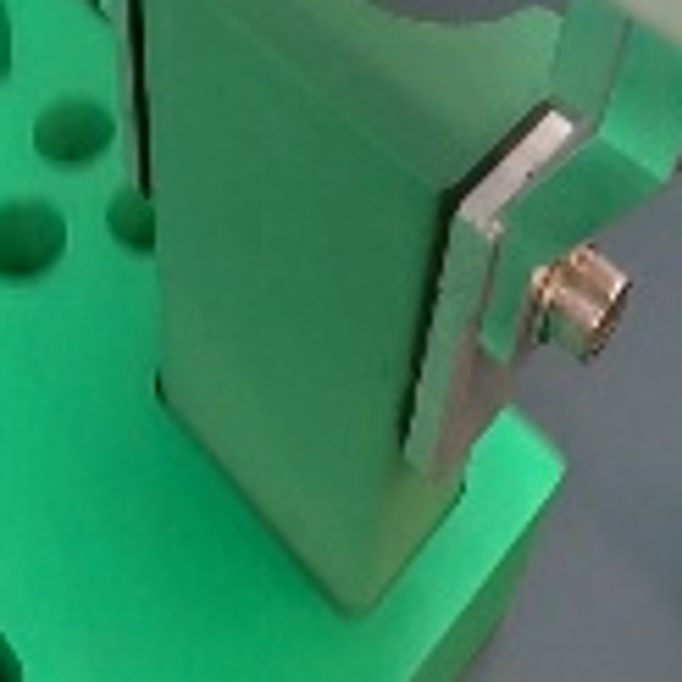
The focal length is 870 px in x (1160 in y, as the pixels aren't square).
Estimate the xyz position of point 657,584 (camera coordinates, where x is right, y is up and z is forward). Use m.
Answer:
(0.083, -0.049, 0.236)

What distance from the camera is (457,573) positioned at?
0.172m

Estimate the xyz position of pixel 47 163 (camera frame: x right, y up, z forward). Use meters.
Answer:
(-0.074, 0.034, 0.216)

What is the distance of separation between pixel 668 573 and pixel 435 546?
3.74 inches

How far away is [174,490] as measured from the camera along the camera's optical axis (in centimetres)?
17.3

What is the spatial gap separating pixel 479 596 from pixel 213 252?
0.255ft

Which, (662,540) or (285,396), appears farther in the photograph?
(662,540)

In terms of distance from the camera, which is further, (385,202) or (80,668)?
(80,668)

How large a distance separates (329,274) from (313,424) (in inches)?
0.97

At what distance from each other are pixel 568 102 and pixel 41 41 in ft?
0.603

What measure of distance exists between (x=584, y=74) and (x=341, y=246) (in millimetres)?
39

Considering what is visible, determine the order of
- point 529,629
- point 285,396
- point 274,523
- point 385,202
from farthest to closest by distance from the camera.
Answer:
point 529,629, point 274,523, point 285,396, point 385,202

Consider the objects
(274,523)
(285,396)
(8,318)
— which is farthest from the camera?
(8,318)

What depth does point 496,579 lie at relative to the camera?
0.184 m

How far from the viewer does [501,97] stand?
4.68 inches

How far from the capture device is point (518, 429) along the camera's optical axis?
19.1cm

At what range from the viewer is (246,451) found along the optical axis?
0.537ft

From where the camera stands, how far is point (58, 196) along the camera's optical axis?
21.0 cm

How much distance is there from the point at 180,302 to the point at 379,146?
0.060 m

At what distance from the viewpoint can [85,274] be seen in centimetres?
19.9

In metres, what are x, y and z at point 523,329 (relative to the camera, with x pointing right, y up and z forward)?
(0.023, 0.001, 0.113)

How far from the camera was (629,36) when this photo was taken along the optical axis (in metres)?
0.091

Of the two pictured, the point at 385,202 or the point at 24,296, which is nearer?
the point at 385,202
